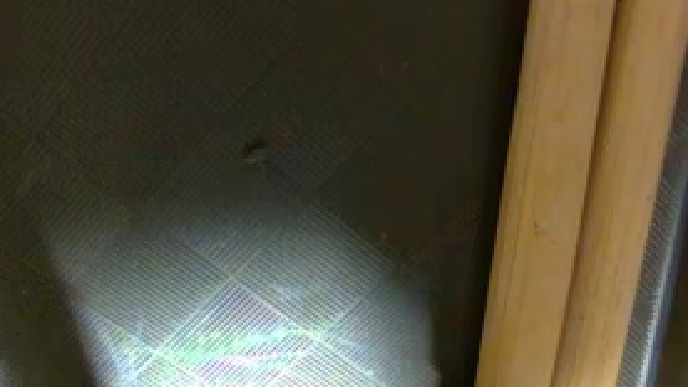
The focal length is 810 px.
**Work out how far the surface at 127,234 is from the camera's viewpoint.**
81 mm, roughly.

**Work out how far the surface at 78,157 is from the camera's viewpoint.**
77 mm, roughly.

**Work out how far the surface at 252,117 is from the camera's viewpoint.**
78 mm, roughly.

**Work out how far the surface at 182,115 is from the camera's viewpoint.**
77 mm, roughly.

